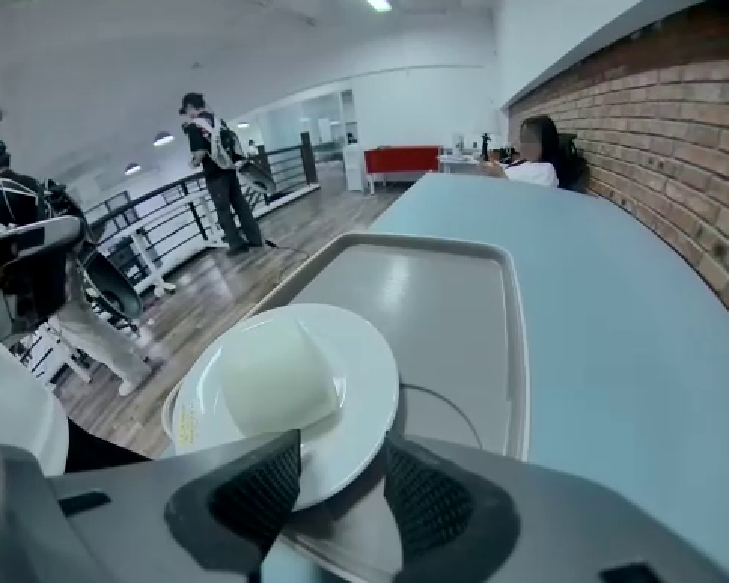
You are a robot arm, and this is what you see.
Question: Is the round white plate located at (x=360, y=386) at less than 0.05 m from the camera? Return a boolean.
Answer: False

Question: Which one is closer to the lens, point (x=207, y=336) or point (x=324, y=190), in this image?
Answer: Point (x=207, y=336)

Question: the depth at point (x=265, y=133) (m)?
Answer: 4.252 m

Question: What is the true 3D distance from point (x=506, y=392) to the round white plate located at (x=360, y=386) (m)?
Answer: 0.099 m

